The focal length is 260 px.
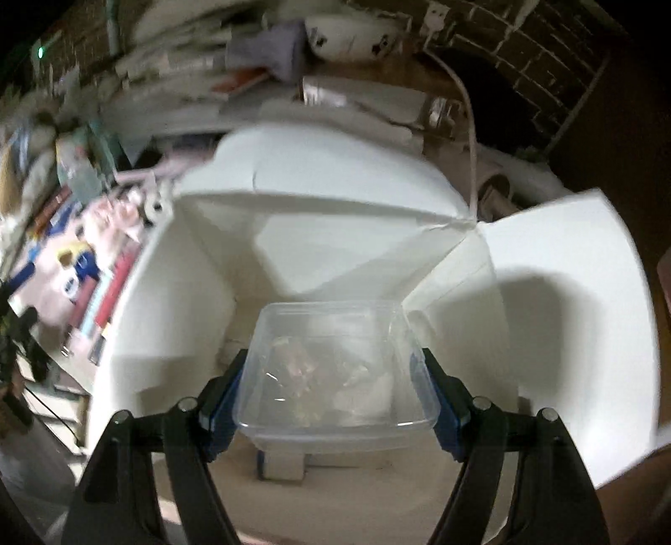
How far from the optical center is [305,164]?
0.113m

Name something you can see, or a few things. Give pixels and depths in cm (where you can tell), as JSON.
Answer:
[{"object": "open white cardboard box", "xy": [294, 201], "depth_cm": 10.9}, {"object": "clear plastic tub", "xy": [336, 369]}]

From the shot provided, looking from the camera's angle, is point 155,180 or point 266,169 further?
point 155,180

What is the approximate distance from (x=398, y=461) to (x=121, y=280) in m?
0.316

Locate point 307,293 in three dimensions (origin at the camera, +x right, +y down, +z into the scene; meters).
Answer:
(-0.020, 0.007, 0.185)

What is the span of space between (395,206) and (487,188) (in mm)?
193

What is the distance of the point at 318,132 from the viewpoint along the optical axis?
139 millimetres

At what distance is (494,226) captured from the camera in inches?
3.77

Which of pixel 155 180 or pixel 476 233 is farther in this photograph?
pixel 155 180

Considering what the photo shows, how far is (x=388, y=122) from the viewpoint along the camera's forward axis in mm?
209

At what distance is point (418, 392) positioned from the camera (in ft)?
0.289

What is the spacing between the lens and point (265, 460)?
149 millimetres

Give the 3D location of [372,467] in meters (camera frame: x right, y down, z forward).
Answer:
(0.032, 0.156, 0.176)

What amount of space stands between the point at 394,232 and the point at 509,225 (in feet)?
0.185

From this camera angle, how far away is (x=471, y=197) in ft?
0.595

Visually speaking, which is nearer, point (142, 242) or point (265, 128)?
point (265, 128)

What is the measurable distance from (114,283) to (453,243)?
0.995 feet

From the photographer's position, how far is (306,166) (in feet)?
0.369
